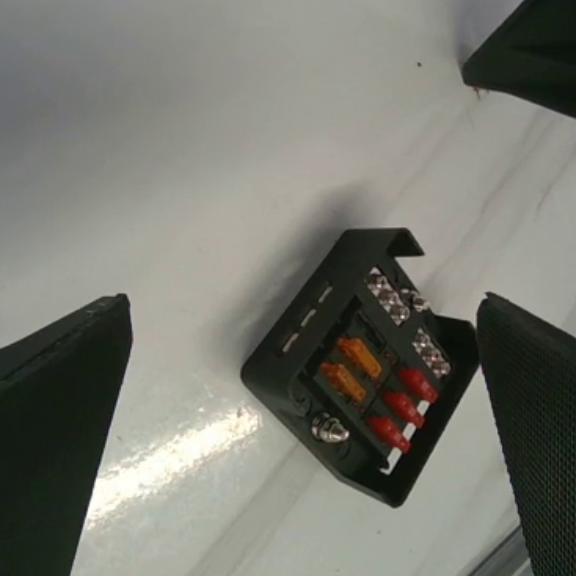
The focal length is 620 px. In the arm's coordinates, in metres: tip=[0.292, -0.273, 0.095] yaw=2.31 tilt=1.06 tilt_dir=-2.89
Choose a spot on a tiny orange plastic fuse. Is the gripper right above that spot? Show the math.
Tiny orange plastic fuse: pixel (353, 346)
Going straight down, the gripper lands at: (132, 282)
Gap right in the picture ≈ 0.076 m
Gap up in the picture ≈ -0.027 m
Picture right, in the arm's axes = (cos(yaw), sin(yaw)) = (cos(2.31), sin(2.31)) = (-0.674, 0.739)
Picture up, in the arm's axes = (-sin(yaw), cos(yaw)) = (-0.739, -0.674)
Move = gap right * picture right + gap up * picture up = 0.076 * (-0.674, 0.739) + (-0.027) * (-0.739, -0.674) = (-0.031, 0.074) m
Target = tip + move = (0.292, -0.273) + (-0.031, 0.074) = (0.261, -0.199) m
Distance to move = sqrt((-0.031)^2 + 0.074^2) = 0.080 m
Lined up (within 0.02 m)? 0.080 >= 0.02, so no
